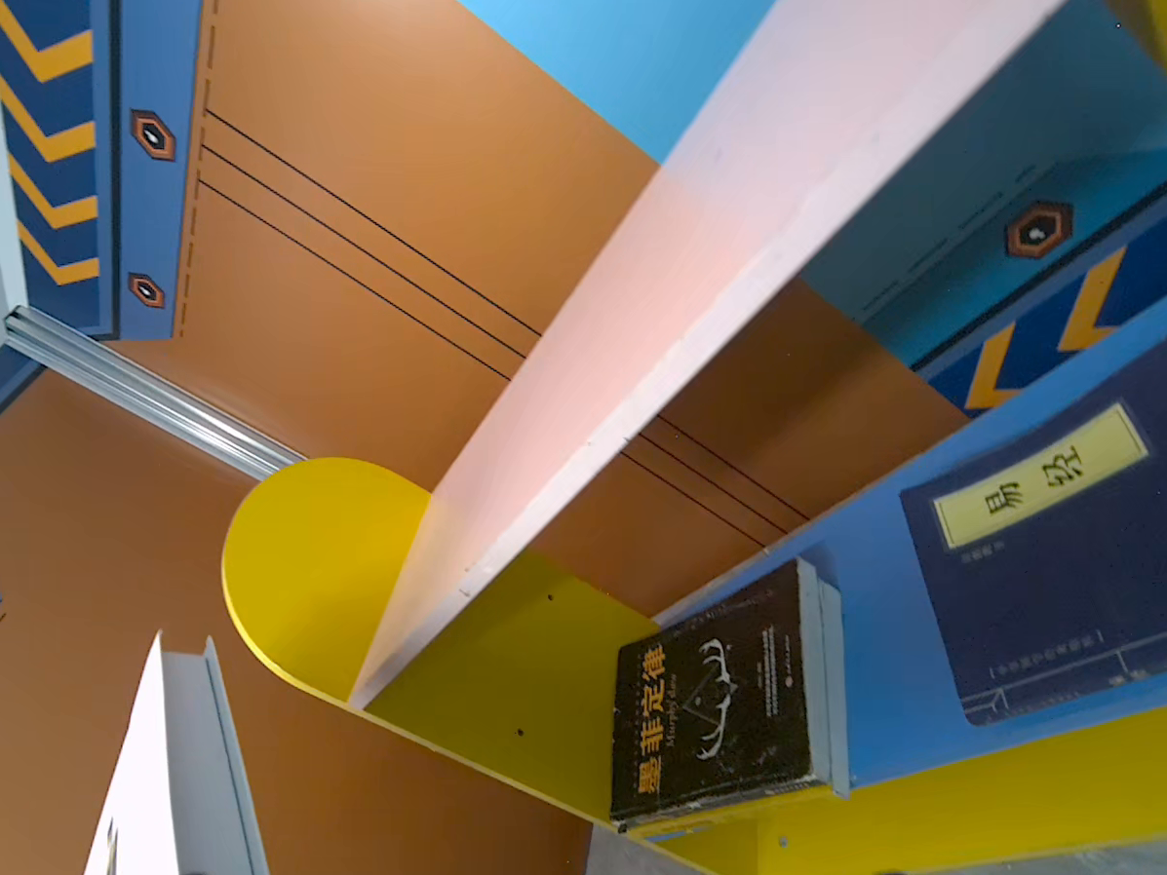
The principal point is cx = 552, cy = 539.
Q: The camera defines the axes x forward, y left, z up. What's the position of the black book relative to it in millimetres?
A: [478, -141, -105]
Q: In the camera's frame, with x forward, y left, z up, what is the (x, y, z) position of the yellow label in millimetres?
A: [316, -272, 39]
